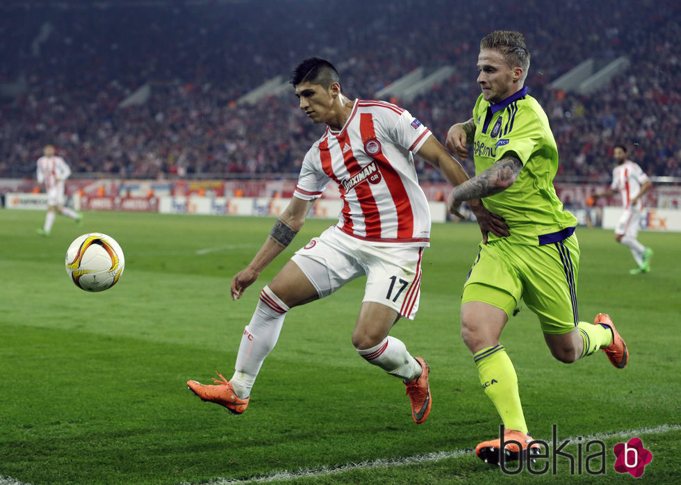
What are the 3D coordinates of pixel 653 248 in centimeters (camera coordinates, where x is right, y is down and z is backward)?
(712, 13, -2008)

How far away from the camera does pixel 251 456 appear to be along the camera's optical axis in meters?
4.39

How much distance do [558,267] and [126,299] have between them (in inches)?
290

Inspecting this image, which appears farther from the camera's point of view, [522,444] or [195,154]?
[195,154]

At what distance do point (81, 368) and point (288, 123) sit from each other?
122 ft

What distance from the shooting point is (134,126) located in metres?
48.8

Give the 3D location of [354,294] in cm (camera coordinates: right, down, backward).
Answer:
(19, 70, -1178)

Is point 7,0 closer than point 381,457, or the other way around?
point 381,457

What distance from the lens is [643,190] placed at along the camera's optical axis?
14.9 meters

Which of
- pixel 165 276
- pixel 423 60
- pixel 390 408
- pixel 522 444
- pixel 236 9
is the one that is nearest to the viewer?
pixel 522 444

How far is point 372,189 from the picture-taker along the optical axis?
16.9ft

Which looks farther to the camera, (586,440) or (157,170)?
(157,170)

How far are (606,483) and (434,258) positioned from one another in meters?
13.0

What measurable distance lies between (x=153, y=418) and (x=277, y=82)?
45331 mm

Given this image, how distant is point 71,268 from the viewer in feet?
19.4

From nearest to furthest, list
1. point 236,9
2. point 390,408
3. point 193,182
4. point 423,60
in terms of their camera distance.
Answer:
1. point 390,408
2. point 193,182
3. point 423,60
4. point 236,9

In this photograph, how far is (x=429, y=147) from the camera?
489 centimetres

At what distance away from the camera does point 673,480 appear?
13.0 ft

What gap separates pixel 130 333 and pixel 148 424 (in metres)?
3.48

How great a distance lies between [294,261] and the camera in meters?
5.21

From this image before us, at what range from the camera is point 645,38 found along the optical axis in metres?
37.6

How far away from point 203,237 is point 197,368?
15.0 m

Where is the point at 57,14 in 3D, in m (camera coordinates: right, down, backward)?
(-18.76, -15.12, -58.47)
